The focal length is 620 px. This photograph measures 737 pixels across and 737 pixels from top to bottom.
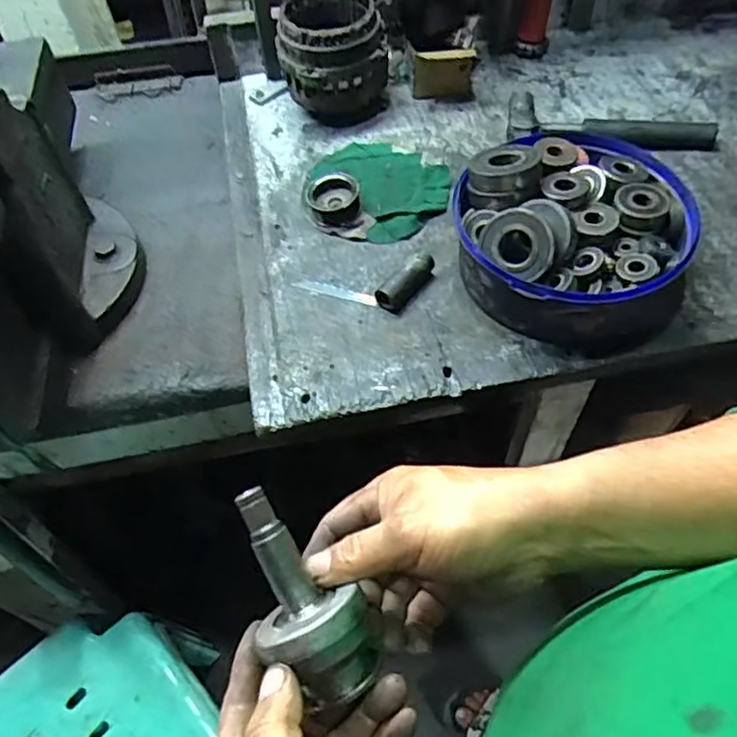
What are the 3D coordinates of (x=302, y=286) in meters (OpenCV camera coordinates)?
(-0.071, -0.088, 0.667)

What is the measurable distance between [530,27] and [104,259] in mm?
662

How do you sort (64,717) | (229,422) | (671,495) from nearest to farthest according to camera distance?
(671,495), (229,422), (64,717)

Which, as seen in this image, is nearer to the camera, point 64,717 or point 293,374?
point 293,374

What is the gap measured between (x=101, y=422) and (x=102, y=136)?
0.476 meters

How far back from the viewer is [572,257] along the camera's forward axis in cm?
58.2

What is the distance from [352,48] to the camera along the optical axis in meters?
0.743

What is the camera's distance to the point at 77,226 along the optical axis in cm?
68.8

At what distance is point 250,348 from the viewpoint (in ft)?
2.086

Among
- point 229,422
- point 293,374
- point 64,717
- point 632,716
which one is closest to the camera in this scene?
point 632,716

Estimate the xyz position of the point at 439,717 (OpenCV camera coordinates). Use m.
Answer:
(0.133, 0.655, 1.169)

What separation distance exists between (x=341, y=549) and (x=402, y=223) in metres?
0.458

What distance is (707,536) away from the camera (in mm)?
315

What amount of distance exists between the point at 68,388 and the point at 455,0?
0.668 m

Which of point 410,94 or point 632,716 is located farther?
point 410,94

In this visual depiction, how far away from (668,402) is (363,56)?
2.511 ft

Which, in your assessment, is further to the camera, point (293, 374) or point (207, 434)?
point (207, 434)

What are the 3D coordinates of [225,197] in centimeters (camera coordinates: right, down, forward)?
(-17.8, -21.4, 77.9)

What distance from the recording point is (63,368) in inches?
24.96

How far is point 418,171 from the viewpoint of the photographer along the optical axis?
74.6 cm

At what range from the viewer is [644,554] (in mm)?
320

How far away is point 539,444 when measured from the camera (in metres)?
0.906

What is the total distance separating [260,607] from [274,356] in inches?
34.38
